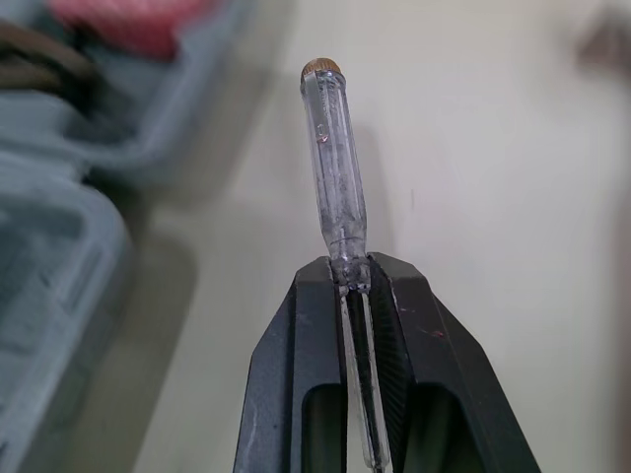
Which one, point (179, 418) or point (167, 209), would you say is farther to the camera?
point (167, 209)

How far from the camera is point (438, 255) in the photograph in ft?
0.394

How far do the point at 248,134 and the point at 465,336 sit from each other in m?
0.096

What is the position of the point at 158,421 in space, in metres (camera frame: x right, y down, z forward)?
(-0.038, 0.044, 0.092)

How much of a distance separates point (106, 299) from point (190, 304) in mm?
20

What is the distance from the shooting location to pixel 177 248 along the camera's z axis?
112 mm

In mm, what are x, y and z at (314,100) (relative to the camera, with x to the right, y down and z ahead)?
(-1, -39, 108)

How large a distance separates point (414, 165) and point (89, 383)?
11.6cm

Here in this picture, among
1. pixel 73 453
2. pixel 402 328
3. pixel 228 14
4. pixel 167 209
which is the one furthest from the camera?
pixel 228 14

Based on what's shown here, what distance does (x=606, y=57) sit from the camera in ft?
0.542

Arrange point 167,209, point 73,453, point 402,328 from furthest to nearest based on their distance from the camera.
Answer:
point 167,209
point 73,453
point 402,328

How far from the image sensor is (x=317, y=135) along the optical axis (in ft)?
0.347

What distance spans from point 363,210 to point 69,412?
86 mm

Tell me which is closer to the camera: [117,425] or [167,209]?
[117,425]

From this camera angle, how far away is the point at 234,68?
0.463 ft

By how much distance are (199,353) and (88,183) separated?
57mm

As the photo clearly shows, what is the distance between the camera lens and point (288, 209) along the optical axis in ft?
0.400

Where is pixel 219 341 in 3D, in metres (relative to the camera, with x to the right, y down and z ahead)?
(-0.026, 0.027, 0.102)

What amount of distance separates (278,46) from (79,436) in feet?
0.458

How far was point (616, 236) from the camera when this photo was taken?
12.9 cm

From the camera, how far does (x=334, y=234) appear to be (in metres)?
0.098

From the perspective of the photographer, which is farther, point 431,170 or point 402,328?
point 431,170

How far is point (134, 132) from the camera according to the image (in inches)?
4.58
